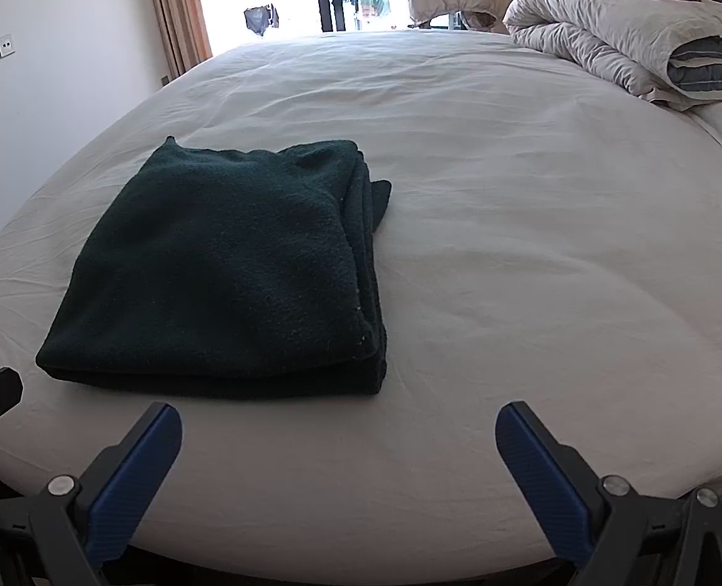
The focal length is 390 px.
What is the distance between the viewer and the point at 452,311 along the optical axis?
0.886 feet

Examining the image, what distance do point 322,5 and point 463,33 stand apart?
1297 mm

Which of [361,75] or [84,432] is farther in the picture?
[361,75]

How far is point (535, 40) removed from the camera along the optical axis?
43.19 inches

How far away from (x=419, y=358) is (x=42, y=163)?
5.509 feet

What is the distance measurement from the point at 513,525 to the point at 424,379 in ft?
0.35

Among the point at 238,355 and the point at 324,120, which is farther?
the point at 324,120

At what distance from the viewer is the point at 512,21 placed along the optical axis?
3.926 feet

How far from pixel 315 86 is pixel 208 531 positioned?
75.4cm

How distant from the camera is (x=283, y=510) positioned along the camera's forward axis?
0.18m

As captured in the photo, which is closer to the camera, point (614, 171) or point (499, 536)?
point (499, 536)

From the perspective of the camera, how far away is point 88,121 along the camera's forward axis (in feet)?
4.39

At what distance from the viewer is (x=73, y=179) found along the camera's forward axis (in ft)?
1.70

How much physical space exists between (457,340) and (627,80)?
3.441ft

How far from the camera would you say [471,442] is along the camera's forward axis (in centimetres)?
20.3

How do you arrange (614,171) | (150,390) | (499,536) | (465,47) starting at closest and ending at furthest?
(499,536) < (150,390) < (614,171) < (465,47)

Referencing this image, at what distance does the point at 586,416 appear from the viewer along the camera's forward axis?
0.667 feet

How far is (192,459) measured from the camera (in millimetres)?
203

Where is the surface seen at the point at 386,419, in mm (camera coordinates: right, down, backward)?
(16, 75, -219)

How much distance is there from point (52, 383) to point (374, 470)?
0.912ft

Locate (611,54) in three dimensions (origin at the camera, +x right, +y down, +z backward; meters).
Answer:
(0.761, -0.702, -0.787)

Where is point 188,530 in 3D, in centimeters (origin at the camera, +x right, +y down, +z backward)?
(-9.8, 13.9, -17.4)

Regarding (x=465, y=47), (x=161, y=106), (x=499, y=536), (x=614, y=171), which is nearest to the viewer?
(x=499, y=536)
